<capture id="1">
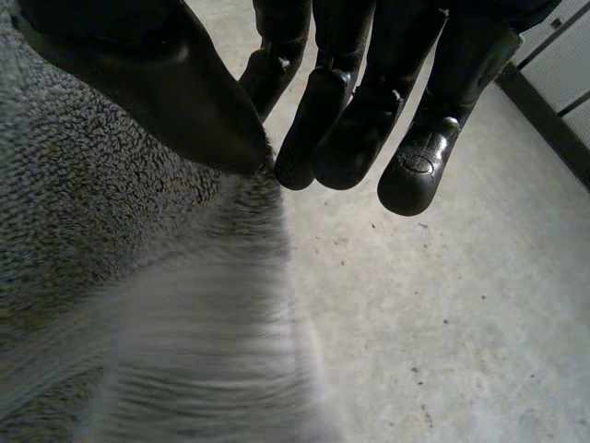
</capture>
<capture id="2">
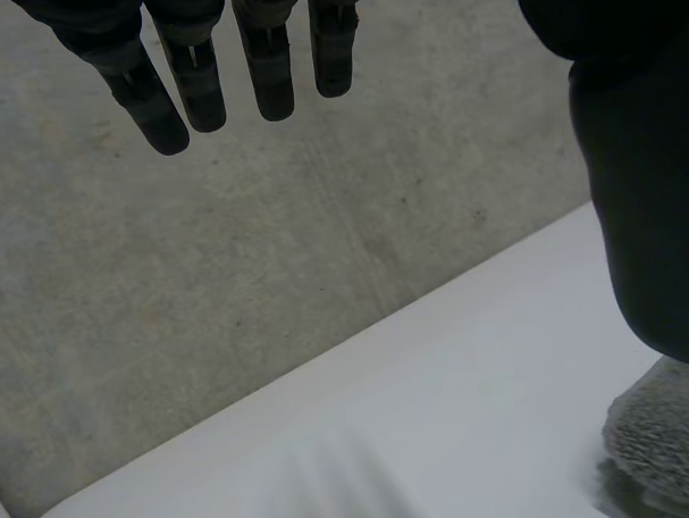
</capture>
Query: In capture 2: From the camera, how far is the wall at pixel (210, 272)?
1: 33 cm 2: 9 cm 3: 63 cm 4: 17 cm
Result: 3
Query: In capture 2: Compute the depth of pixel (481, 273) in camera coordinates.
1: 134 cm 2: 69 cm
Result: 2
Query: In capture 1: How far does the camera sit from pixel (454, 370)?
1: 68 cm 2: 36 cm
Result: 1
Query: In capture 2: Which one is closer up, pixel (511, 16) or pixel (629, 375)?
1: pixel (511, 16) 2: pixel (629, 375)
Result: 2
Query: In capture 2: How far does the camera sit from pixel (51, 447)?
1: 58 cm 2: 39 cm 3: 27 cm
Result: 1
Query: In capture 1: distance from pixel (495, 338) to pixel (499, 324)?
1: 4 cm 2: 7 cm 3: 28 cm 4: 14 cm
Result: 1
